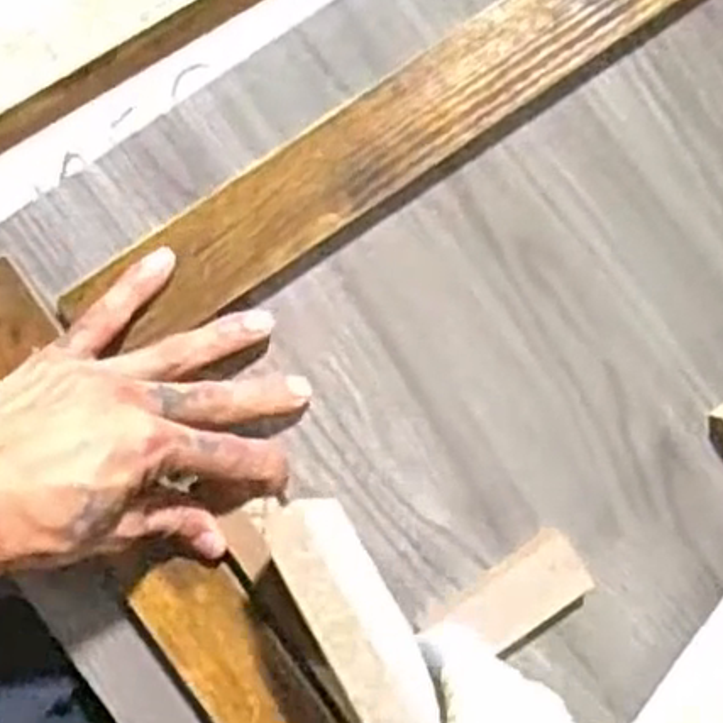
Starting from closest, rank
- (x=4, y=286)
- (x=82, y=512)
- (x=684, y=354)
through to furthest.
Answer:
(x=82, y=512), (x=4, y=286), (x=684, y=354)

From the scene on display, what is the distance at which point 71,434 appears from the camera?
1.458 feet

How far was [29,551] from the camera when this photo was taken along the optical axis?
0.430 meters

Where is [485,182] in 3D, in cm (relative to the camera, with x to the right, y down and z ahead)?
(5.8, -8.4, 52.9)

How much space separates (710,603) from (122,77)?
1.243 feet

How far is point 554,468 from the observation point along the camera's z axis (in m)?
0.549

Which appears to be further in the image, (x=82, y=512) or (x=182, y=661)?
(x=182, y=661)

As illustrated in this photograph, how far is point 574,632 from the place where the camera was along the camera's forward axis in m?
0.559

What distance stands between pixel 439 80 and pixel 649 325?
0.154 m

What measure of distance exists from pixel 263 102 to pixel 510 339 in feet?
0.528

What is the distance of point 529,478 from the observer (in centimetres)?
54.8

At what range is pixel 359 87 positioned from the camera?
0.514m

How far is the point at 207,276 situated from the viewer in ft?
1.654

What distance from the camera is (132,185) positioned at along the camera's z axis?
51.1 cm

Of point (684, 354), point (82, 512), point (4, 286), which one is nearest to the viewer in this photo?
point (82, 512)

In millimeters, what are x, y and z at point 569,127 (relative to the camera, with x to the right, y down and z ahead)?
(98, -110, 533)

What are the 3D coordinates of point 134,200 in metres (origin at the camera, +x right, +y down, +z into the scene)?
(-0.105, -0.074, 0.513)

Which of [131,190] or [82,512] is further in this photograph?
[131,190]

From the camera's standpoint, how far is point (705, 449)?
21.78 inches

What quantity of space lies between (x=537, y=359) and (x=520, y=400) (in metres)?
0.021

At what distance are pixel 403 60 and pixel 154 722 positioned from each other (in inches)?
12.93

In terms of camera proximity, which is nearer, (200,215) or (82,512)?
(82,512)

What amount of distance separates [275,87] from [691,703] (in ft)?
1.143
